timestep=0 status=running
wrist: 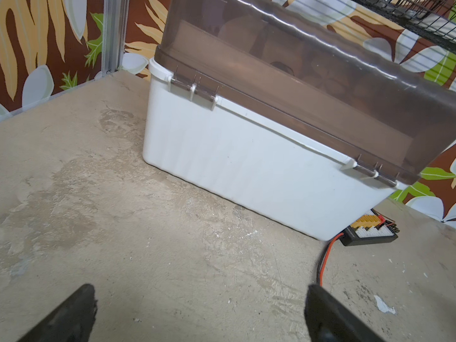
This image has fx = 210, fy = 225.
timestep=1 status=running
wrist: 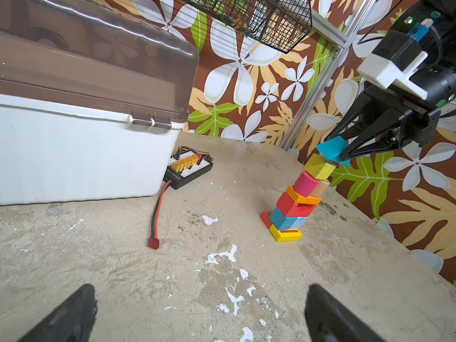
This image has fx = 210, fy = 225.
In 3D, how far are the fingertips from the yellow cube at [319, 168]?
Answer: 0.312 m
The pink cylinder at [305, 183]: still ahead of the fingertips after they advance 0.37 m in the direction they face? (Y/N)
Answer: N
